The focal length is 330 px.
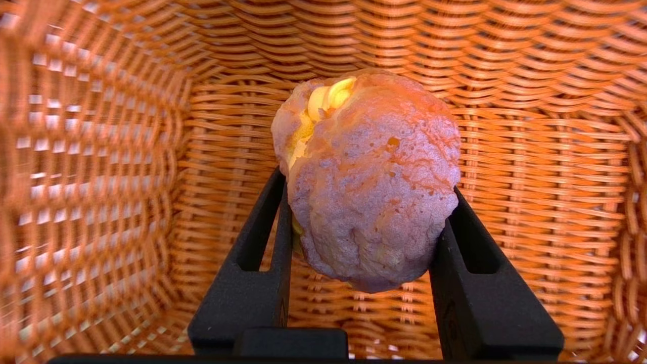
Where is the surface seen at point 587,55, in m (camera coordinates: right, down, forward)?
(0.106, -0.052, 0.132)

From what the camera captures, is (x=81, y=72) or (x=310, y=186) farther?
(x=81, y=72)

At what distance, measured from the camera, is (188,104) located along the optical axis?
0.586ft

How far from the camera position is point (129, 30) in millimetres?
134

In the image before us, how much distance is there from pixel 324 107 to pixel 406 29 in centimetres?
6.1

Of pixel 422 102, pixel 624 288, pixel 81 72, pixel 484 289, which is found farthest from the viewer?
pixel 624 288

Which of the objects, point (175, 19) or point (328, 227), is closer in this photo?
point (328, 227)

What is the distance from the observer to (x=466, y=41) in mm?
132

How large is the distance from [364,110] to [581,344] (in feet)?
0.550

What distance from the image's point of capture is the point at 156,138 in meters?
0.165

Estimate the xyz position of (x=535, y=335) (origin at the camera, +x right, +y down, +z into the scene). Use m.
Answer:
(0.039, 0.028, 0.060)

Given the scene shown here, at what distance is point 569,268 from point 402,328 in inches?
3.47

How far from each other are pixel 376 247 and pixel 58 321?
0.420ft

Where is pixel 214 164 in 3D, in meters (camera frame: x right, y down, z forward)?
(-0.060, -0.011, 0.177)

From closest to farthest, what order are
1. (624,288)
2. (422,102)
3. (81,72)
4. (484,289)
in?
(484,289)
(422,102)
(81,72)
(624,288)

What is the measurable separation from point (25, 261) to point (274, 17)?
12.8 cm

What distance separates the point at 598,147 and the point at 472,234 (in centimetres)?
12.6

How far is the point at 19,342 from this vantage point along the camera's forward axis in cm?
11.3

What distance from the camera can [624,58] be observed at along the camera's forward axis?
0.431 feet

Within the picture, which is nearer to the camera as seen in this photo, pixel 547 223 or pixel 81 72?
pixel 81 72

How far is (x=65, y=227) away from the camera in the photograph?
4.96 inches

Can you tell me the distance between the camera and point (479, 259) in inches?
3.30

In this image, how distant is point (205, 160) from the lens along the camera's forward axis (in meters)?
0.177
